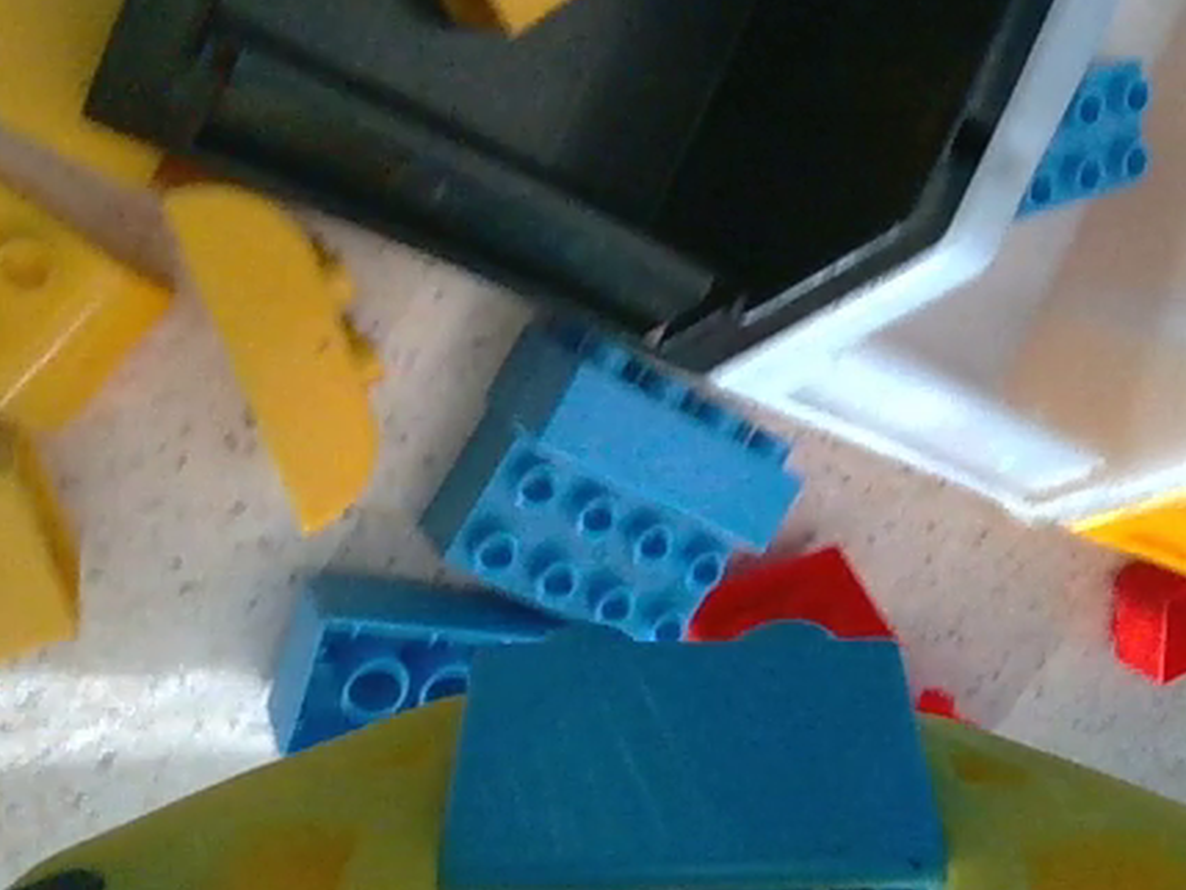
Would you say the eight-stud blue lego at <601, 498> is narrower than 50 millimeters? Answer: Nope.
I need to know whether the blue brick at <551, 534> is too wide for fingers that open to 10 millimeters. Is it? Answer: Yep.
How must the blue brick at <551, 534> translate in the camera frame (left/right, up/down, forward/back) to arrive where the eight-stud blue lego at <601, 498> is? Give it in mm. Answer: 11 right, then 8 up, then 2 back
